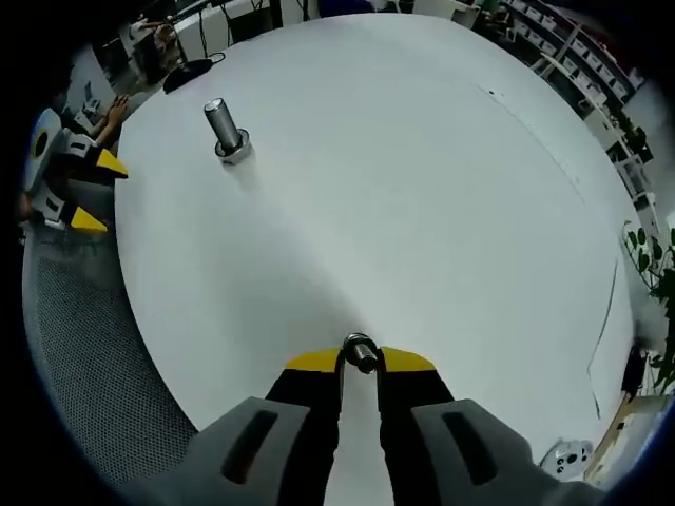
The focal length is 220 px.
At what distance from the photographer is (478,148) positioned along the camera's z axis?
208 millimetres

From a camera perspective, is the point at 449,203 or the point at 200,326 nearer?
the point at 200,326

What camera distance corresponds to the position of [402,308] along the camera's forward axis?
6.04 inches

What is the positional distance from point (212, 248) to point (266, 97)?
0.657 ft

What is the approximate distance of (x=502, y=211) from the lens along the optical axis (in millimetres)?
185

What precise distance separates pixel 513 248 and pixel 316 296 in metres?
0.185

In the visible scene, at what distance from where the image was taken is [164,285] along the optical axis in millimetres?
145

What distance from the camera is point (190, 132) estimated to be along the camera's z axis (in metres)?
0.198

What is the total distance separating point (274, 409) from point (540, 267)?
254 mm

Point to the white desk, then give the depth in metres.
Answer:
(422, 190), 0.183 metres

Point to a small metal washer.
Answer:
(360,352)

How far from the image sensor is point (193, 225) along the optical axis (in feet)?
0.534

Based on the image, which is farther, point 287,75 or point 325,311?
point 287,75

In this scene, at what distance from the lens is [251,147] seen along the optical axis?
0.615 ft

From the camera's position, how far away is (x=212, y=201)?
0.558 feet

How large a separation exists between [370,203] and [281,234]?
0.075 m

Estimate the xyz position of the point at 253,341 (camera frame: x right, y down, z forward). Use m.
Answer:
(-0.071, 0.065, 0.140)

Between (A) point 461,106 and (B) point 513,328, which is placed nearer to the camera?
(B) point 513,328

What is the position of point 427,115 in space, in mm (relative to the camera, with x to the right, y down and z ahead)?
(89, -161, 216)
